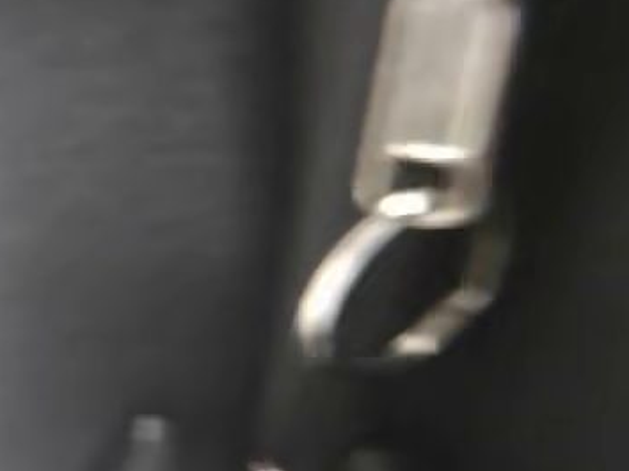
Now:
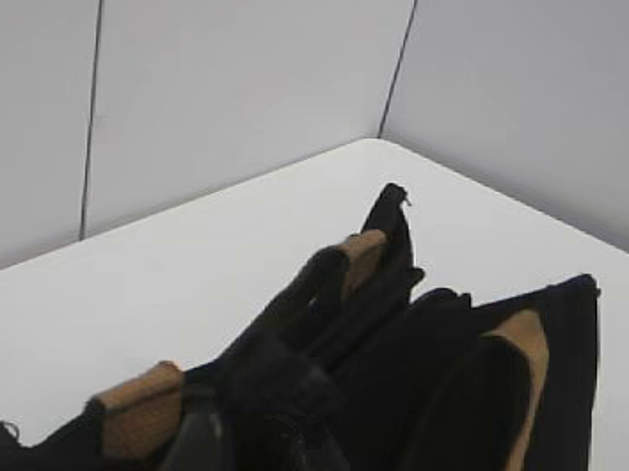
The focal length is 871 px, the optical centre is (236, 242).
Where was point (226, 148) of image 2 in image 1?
out of view
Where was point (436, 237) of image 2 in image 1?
out of view
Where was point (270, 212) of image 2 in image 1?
out of view
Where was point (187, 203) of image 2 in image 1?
out of view
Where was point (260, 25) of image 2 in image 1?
out of view
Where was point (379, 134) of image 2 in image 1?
out of view
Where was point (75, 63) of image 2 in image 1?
out of view
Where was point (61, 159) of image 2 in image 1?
out of view
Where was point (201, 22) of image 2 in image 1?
out of view
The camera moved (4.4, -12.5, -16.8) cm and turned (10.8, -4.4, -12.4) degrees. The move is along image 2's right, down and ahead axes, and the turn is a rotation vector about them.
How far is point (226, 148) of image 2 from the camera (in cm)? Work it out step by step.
Match in image 1: out of view, so can't triangulate
Depth by eye: about 72.9 cm
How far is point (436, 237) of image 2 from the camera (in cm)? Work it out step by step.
Match in image 1: out of view, so can't triangulate
Depth by eye: about 71.8 cm
